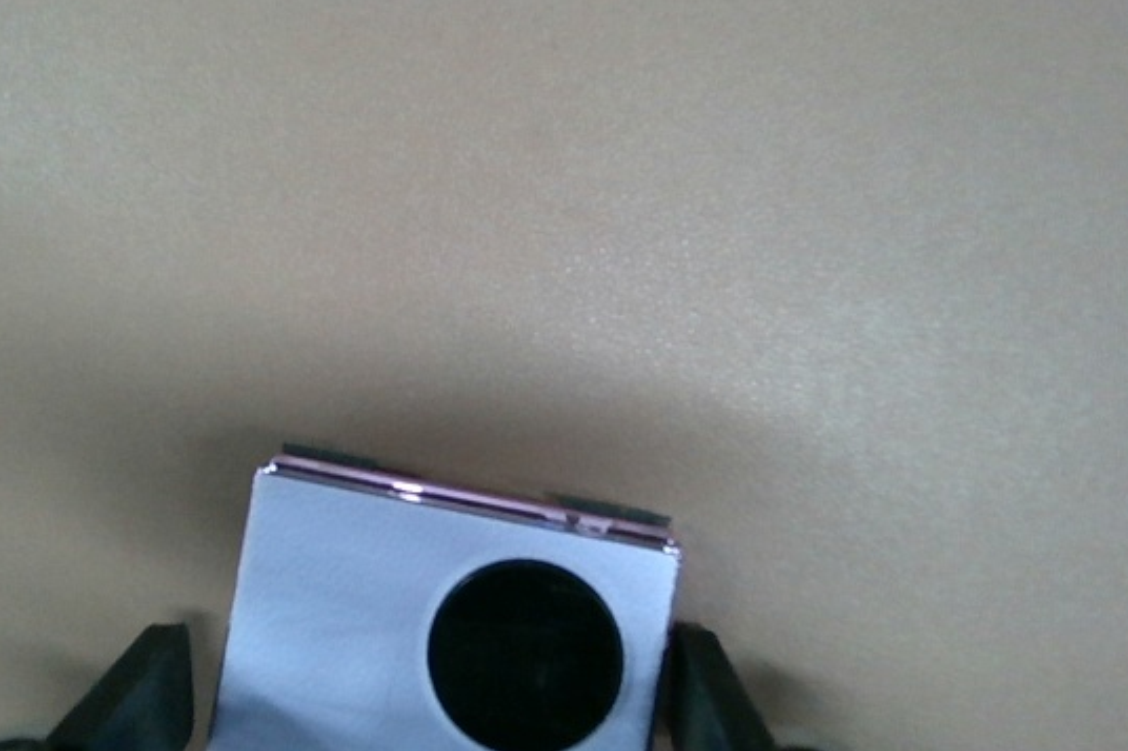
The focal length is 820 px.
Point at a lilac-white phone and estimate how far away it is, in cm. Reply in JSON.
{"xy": [455, 686], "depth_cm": 13.3}
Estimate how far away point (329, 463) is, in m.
0.152
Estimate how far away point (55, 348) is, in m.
0.163
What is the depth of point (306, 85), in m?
0.160
